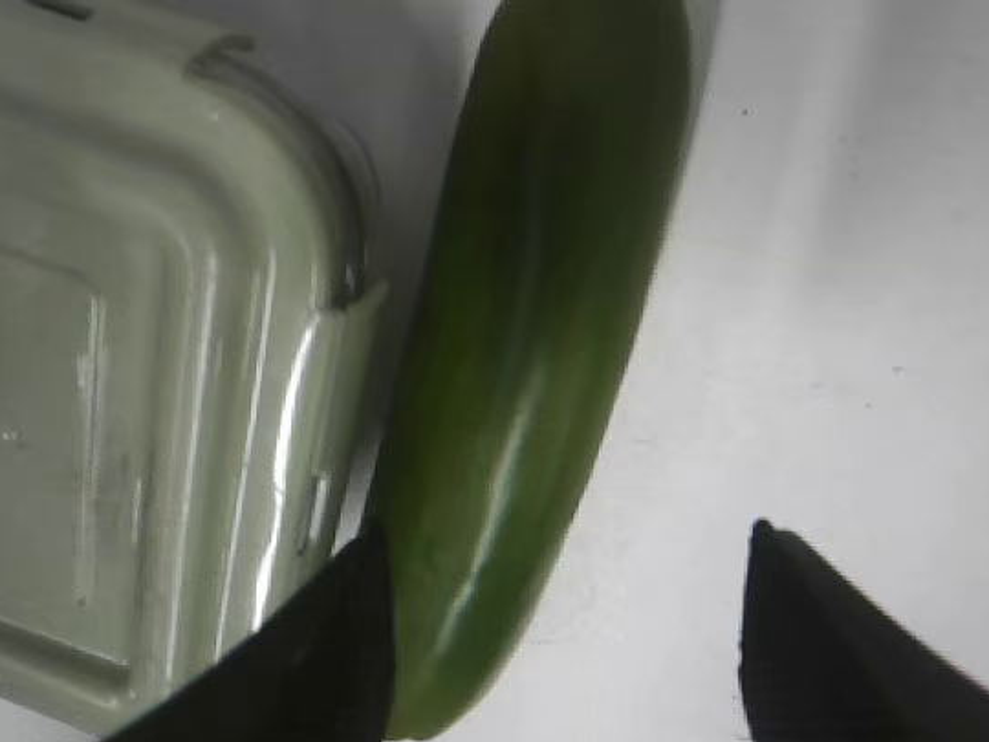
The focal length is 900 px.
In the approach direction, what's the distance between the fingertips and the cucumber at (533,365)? 5.0 centimetres.
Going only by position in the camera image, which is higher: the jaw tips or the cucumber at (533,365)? The cucumber at (533,365).
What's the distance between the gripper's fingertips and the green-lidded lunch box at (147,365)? 8.4 centimetres.
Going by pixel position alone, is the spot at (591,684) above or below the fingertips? Below.
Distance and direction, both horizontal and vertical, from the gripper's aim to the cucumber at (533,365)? Left: 0.5 centimetres / up: 1.3 centimetres.
